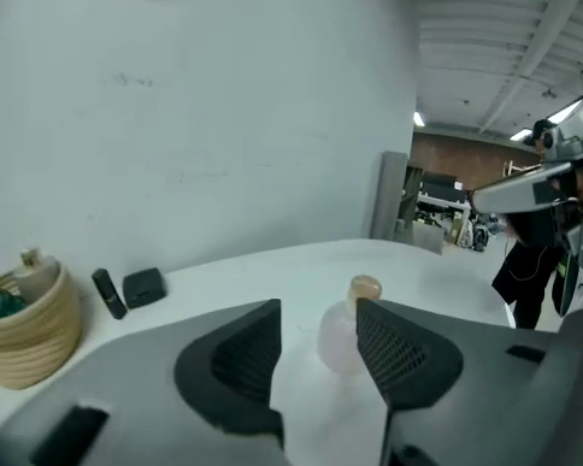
the spot at pixel <200, 261> observed depth = 37.1 centimetres
the spot at pixel <222, 141> range from camera = 31.8 centimetres
the spot at pixel <448, 231> depth estimate = 203.3 centimetres
the spot at pixel <259, 55> distance from viewpoint = 28.3 centimetres
the spot at pixel <437, 214> distance to camera = 278.7 centimetres
